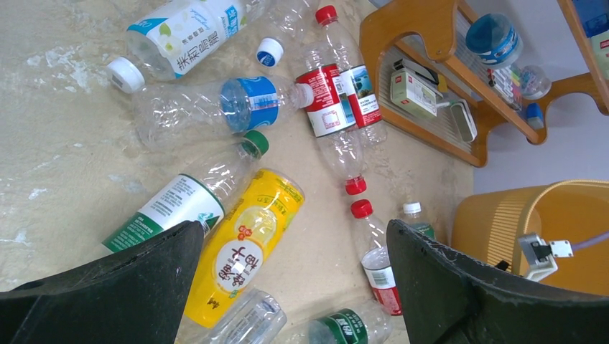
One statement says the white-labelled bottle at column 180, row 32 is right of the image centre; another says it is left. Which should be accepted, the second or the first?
The second
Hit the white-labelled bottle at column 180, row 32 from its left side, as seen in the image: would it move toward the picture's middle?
Yes
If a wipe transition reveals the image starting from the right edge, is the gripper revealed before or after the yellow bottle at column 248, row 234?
Before
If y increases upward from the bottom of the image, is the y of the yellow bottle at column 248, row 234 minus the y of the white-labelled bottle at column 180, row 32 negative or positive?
Negative
